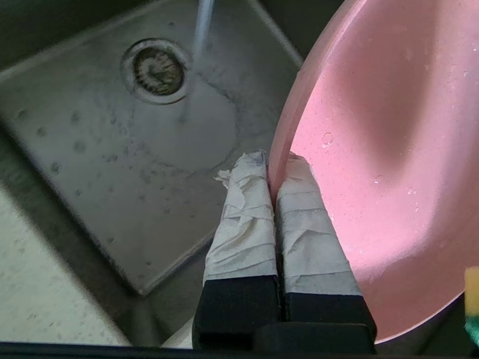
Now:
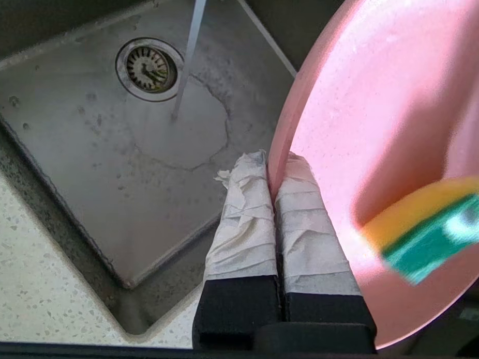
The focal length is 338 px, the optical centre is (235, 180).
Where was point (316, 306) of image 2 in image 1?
on the gripper
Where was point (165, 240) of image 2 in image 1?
[177, 247]
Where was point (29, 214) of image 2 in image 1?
[37, 236]
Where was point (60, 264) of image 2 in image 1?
[70, 287]
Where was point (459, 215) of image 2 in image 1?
moved
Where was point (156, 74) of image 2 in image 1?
[163, 75]
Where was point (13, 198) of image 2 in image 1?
[20, 220]
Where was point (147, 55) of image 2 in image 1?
[153, 56]
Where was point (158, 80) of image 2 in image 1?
[165, 82]
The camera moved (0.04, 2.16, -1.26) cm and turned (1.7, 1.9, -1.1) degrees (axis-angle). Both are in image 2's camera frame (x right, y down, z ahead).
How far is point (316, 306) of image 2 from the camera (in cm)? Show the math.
Match in image 1: it moves with the camera, so can't triangulate
Depth by eye ~ 7.7 cm
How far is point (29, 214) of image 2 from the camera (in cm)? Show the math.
Match in image 1: (37, 236)
Lens distortion: small
With the camera's turn undone = (37, 236) rotated by (-1.7, -1.9, 1.1) degrees = (19, 244)
Disparity in y = 244 - 214 = 30 px
Pixels from centre = 244 - 180 = 64 px
Depth = (focal length * move down - pixels from centre * move ahead) / disparity = (338 * 2.16 - 64 * (-1.26)) / 30 = (730.08 - (-80.64)) / 30 = 810.72 / 30 = 27.0 cm
